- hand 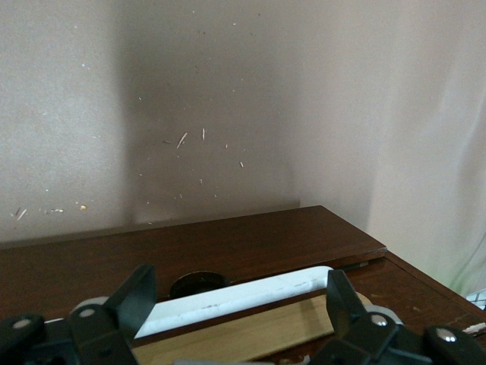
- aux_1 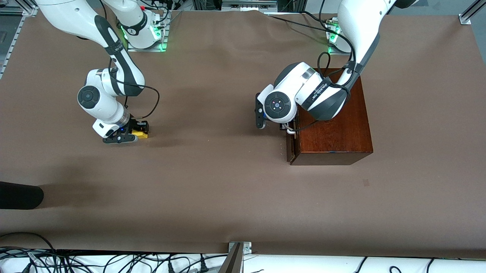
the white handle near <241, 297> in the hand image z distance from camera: 15.4 cm
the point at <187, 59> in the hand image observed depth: 25.6 cm
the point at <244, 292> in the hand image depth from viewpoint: 15.6 cm
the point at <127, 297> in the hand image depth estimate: 12.4 cm
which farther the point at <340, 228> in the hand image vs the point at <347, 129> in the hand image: The point at <347, 129> in the hand image
